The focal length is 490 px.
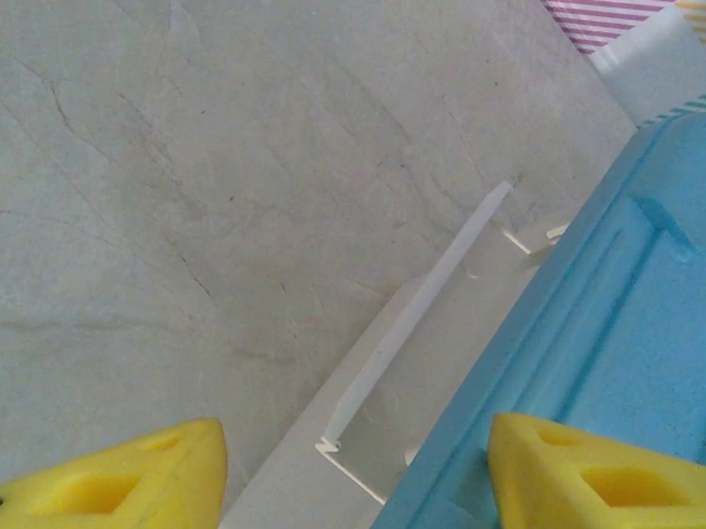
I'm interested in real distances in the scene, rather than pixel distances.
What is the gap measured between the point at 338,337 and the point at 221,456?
0.19 metres

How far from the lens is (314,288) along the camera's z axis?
0.28m

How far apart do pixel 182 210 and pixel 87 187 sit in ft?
0.14

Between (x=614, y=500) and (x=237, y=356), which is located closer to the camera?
(x=614, y=500)

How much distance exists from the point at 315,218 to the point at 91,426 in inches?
6.02

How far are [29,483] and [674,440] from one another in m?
0.13

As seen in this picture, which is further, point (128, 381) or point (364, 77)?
point (364, 77)

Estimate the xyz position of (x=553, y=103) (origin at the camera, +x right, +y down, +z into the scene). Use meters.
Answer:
(0.172, -0.138, 0.416)

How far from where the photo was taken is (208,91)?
267 mm

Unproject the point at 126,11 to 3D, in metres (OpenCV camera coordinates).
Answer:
(-0.119, -0.133, 0.253)

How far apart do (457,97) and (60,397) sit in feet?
1.02

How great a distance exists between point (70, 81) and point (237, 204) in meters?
0.10

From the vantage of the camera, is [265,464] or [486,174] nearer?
[265,464]

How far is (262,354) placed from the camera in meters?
0.26

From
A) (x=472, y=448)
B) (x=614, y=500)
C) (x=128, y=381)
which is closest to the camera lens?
(x=614, y=500)

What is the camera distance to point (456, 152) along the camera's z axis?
35.0 centimetres

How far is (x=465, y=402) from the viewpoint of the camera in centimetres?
10.5

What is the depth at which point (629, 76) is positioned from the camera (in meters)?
0.45

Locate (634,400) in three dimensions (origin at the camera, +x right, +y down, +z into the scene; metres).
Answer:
(0.067, 0.032, 0.116)

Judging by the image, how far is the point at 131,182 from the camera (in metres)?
0.24

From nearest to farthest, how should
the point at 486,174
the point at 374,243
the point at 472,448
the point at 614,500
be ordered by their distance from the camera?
the point at 614,500 < the point at 472,448 < the point at 374,243 < the point at 486,174

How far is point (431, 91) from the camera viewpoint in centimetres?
34.9

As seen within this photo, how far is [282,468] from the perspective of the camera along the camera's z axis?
24.7 cm
